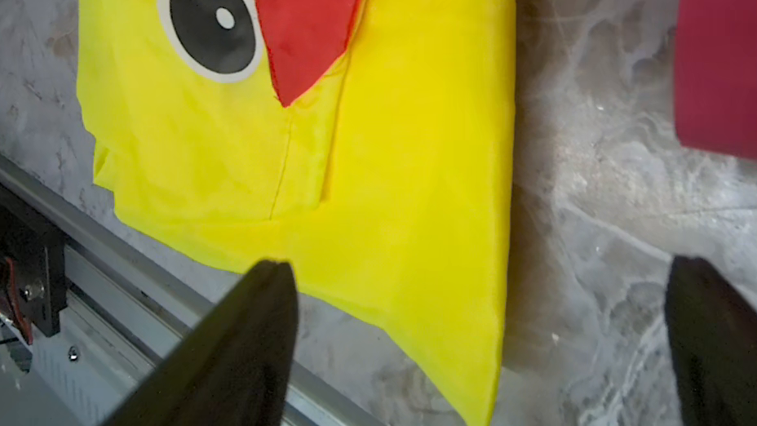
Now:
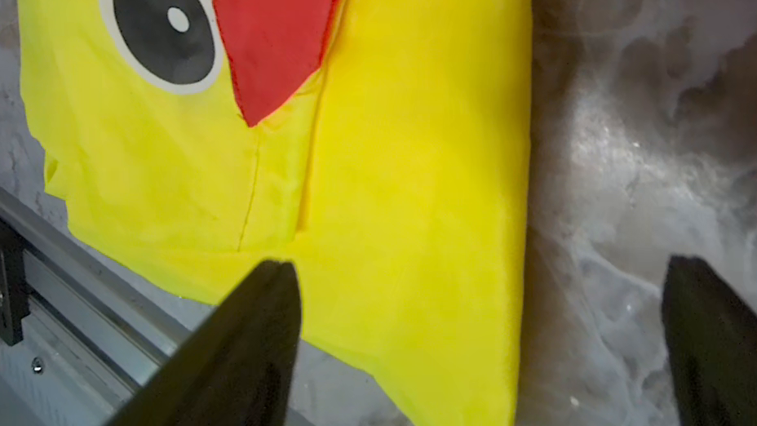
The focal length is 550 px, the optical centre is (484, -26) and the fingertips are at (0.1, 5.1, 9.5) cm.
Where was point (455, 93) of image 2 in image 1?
[455, 72]
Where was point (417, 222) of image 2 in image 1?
[422, 186]
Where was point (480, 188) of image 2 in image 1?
[474, 153]
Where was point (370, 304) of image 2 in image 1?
[382, 264]
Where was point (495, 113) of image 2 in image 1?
[487, 87]
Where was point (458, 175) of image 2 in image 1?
[457, 142]
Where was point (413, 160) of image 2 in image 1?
[419, 131]
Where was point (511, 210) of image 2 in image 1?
[500, 171]
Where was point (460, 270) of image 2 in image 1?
[458, 227]
